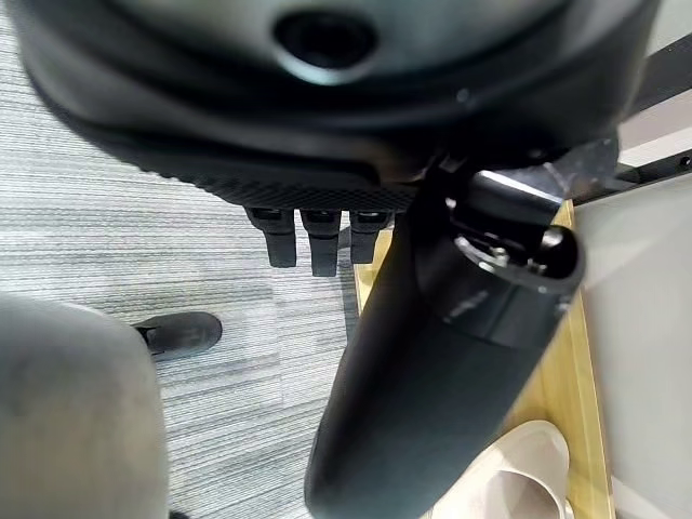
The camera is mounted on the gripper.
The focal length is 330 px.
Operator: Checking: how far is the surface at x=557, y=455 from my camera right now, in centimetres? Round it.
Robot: 42 centimetres
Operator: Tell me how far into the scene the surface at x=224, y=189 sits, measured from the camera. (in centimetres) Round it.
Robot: 7 centimetres
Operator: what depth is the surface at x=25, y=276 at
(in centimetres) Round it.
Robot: 45 centimetres
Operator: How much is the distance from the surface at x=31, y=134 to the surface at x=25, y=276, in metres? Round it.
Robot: 0.20 metres
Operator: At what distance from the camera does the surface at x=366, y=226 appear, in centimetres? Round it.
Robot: 13 centimetres
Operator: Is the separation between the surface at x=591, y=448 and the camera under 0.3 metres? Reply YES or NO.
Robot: NO
